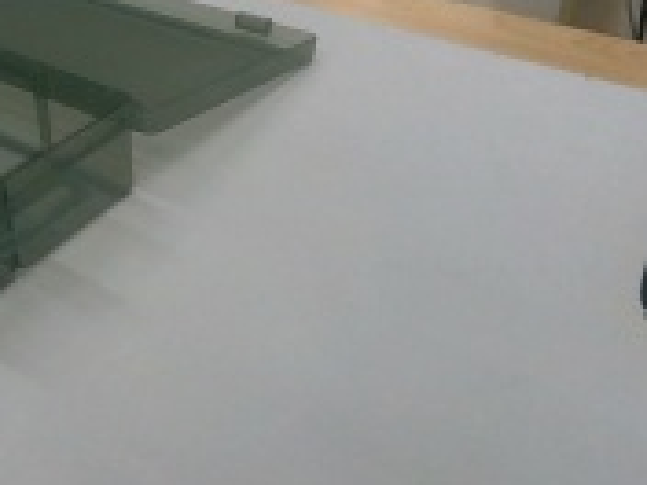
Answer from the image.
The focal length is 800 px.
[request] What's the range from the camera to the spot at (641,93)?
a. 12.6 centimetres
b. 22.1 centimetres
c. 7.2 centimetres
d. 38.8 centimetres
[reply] d
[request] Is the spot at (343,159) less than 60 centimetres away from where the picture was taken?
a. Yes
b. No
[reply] a
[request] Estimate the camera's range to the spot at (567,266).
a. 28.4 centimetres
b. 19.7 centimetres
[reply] a
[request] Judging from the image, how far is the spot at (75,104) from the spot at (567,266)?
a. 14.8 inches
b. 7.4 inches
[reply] b
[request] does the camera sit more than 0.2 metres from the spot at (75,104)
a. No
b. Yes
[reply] b
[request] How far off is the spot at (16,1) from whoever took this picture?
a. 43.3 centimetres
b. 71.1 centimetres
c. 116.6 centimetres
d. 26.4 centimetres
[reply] a
